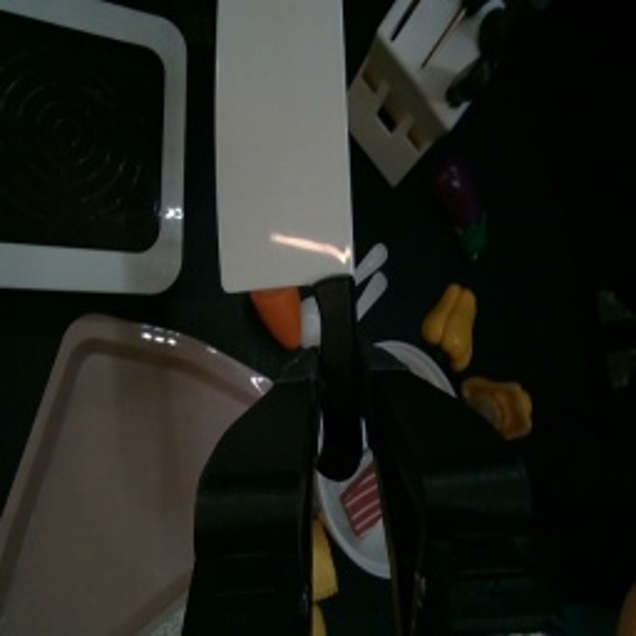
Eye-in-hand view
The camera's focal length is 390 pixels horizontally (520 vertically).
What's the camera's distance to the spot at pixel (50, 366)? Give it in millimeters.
around 244 millimeters

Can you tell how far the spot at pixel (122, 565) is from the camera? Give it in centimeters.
around 24 centimeters

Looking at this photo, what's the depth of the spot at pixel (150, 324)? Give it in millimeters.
around 266 millimeters

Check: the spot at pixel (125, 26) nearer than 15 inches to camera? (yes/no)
yes

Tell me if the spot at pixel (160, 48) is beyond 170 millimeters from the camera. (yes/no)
yes

